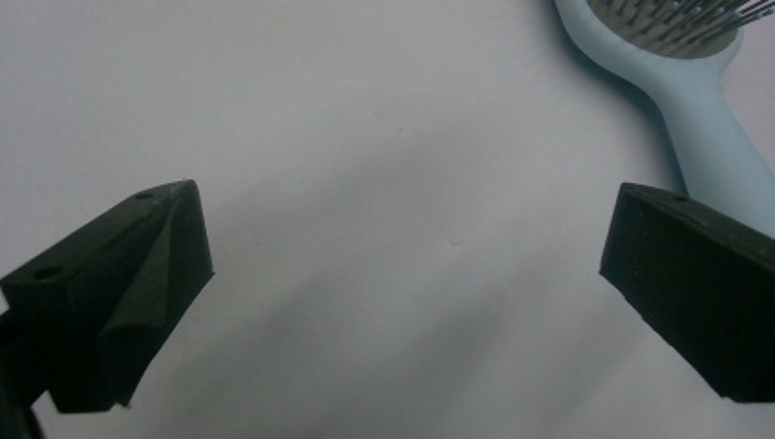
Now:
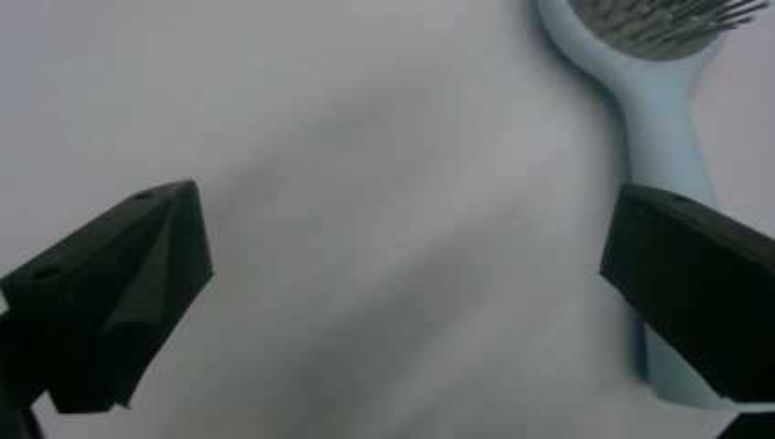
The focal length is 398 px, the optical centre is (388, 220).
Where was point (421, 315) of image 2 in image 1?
[482, 317]
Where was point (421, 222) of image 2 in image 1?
[471, 221]
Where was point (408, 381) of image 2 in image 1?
[476, 391]
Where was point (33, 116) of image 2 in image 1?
[73, 128]
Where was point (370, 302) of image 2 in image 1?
[425, 305]
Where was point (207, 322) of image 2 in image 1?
[248, 332]
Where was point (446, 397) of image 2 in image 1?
[520, 408]
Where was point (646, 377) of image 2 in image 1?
hidden
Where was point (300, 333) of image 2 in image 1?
[352, 341]
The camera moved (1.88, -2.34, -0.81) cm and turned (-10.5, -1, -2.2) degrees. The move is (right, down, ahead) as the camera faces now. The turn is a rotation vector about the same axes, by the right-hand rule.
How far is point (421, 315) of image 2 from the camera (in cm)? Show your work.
Match in image 1: (482, 317)
Lens distortion: small
With the camera's turn undone = (482, 317) rotated by (10.5, 1, 2.2) degrees = (484, 246)
Disparity in y = 246 - 315 = -69 px
Pixels from centre = 246 - 220 = 26 px
Depth = (focal length * move down - pixels from centre * move ahead) / disparity = (398 * (-2.34) - 26 * (-0.81)) / (-69) = (-931.32 - (-21.06)) / (-69) = -910.26 / (-69) = 13.2 cm
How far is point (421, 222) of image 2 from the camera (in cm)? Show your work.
Match in image 1: (471, 221)
Lens distortion: small
With the camera's turn undone = (471, 221) rotated by (10.5, 1, 2.2) degrees = (481, 151)
Disparity in y = 151 - 222 = -71 px
Pixels from centre = 151 - 220 = -69 px
Depth = (focal length * move down - pixels from centre * move ahead) / disparity = (398 * (-2.34) - (-69) * (-0.81)) / (-71) = (-931.32 - 55.89) / (-71) = -987.21 / (-71) = 13.9 cm
